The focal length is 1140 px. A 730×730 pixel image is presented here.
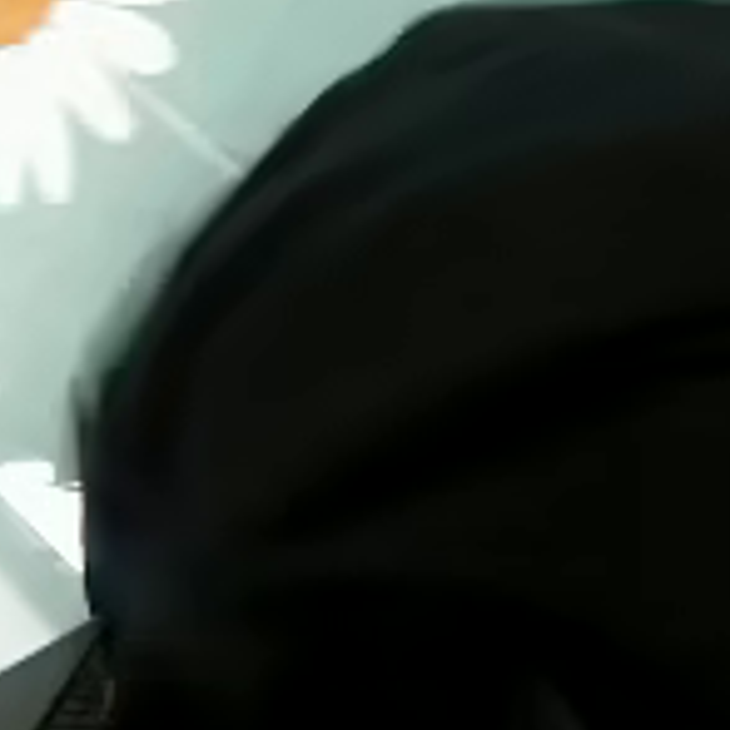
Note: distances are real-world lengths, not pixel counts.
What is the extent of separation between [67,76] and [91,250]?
4.6 cm

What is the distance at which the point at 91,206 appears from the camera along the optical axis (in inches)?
11.85

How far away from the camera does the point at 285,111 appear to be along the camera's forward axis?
27.4 cm

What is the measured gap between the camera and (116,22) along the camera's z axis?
0.29 metres

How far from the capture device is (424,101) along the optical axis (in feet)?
0.85

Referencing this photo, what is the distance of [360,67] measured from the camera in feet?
0.87

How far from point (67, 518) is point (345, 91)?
5.52 inches

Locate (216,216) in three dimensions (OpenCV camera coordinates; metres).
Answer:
(-0.037, -0.037, 0.284)

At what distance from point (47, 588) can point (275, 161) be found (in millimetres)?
140

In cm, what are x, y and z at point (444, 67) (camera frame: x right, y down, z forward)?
(1.7, -6.6, 25.7)

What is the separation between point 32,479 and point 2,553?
2.6 centimetres

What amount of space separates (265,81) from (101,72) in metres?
0.05

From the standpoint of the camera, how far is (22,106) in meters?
0.31

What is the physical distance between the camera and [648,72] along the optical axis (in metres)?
0.24

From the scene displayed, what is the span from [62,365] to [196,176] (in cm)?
6.7

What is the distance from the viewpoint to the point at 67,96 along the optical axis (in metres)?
0.30

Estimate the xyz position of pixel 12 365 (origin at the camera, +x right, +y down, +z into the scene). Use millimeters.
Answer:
(-100, 0, 318)

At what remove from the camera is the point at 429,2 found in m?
0.26
